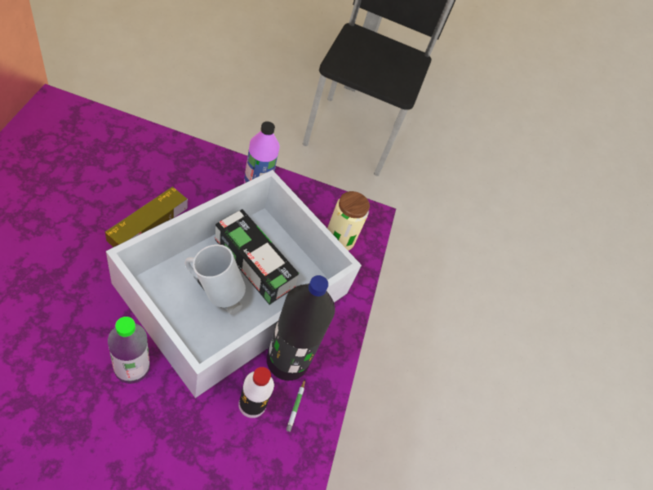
Which is farther from the spot the photo was taken from, the surface at (290, 162) or the bottle at (129, 351)?
the surface at (290, 162)
How far off is the surface at (156, 212) from the bottle at (129, 351)?
approximately 15.0 in
what depth is the surface at (105, 394) at
approximately 40.7 in
Distance from the box at (256, 256) to the surface at (252, 260)?
approximately 0.5 in
So how far away from us is the box at (256, 256) in this picture?
approximately 46.8 in
Where along the depth axis is the surface at (23, 367), counting from the camera?
approximately 40.5 in
